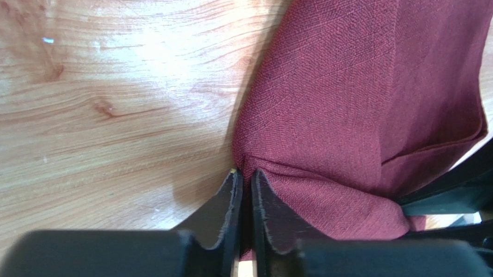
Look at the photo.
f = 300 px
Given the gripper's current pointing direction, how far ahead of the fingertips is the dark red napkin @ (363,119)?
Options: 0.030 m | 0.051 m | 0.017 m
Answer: 0.051 m
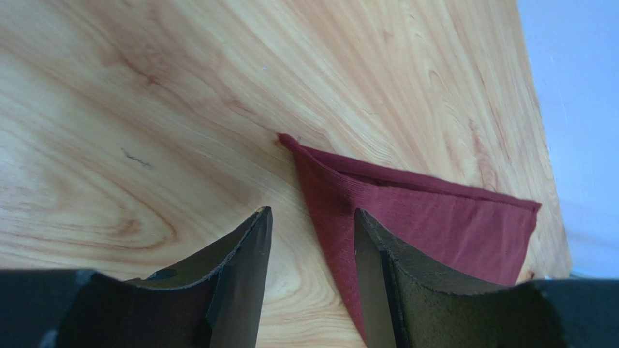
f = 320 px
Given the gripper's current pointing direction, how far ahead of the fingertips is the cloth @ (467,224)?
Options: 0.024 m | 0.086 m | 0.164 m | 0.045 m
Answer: 0.086 m
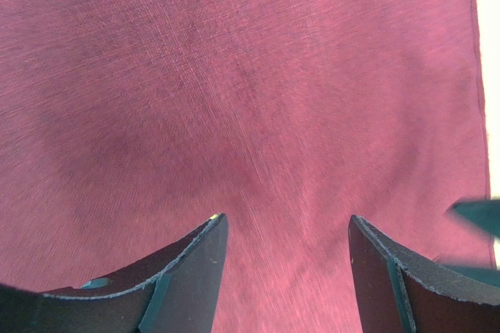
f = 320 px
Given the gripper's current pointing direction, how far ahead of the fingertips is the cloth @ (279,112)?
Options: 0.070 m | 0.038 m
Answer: 0.070 m
